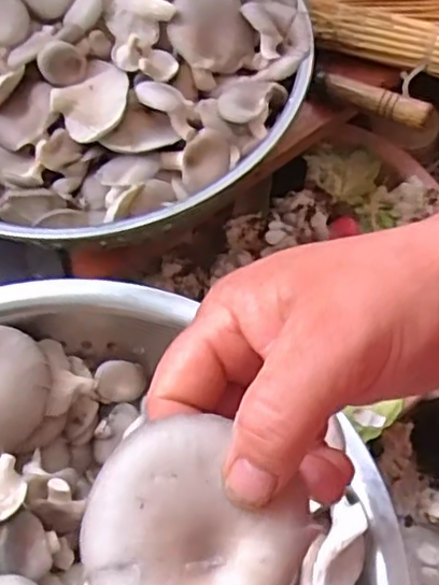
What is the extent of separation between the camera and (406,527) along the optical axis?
2.181ft

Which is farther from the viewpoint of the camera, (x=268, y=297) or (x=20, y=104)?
(x=20, y=104)

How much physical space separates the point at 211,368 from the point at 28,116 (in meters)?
0.322

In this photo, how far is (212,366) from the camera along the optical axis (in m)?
0.234

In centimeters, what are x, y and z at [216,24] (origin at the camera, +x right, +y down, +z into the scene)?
(-0.1, -19.0, 49.3)

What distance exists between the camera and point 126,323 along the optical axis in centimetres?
43.6

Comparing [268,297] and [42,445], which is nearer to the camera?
[268,297]

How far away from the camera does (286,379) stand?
7.79 inches

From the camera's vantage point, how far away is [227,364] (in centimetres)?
23.6

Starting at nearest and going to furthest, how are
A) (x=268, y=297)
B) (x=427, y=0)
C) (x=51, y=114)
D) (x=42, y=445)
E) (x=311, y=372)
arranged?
(x=311, y=372) < (x=268, y=297) < (x=42, y=445) < (x=51, y=114) < (x=427, y=0)

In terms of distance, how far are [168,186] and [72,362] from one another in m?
0.137

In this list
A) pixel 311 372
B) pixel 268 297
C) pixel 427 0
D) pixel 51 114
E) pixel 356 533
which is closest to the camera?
pixel 311 372

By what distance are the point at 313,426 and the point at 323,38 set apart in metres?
0.490

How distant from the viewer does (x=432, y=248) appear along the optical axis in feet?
0.738

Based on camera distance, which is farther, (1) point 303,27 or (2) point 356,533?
(1) point 303,27

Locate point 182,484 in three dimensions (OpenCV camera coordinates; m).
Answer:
(-0.012, 0.060, 0.209)

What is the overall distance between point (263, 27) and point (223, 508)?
381 millimetres

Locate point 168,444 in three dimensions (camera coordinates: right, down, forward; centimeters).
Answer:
(-1.6, 4.9, 21.4)

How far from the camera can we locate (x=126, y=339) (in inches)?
17.58

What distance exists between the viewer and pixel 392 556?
35.6 cm

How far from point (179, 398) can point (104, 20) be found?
0.362 meters

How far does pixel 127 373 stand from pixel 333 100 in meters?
0.306

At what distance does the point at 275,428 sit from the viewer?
19.4 centimetres
